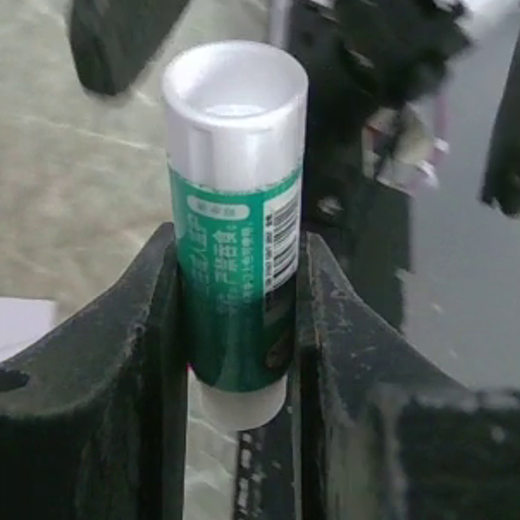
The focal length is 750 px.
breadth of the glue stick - 0.018 m
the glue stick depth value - 0.097 m
